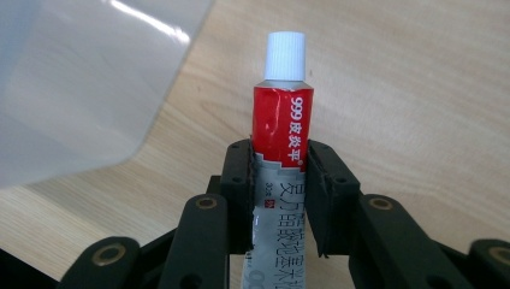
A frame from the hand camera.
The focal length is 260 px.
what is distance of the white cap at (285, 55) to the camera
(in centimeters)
9.1 centimeters.
